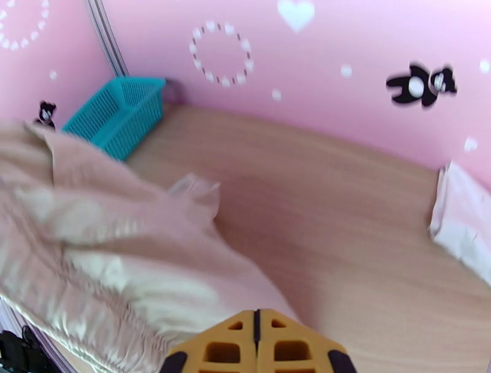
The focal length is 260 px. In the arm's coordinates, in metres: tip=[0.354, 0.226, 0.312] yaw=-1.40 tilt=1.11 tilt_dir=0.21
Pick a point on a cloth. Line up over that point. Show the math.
Cloth: pixel (461, 219)
Going straight down, the gripper lands at: (274, 346)
Error right in the image ≈ 0.350 m
Error up in the image ≈ 0.150 m
Image right, in the arm's axes = (cos(yaw), sin(yaw)) = (cos(-1.40), sin(-1.40)) = (0.170, -0.985)
Image up, in the arm's axes = (-sin(yaw), cos(yaw)) = (0.985, 0.170)
Move = error right · image right + error up · image up = 0.350 · (0.170, -0.985) + 0.150 · (0.985, 0.170) = (0.207, -0.319) m
New position = tip + move = (0.354, 0.226) + (0.207, -0.319) = (0.561, -0.093) m
Distance to move = √(0.207² + (-0.319)²) = 0.380 m
Lined up already (within 0.02 m)? 0.380 ≥ 0.02, so no
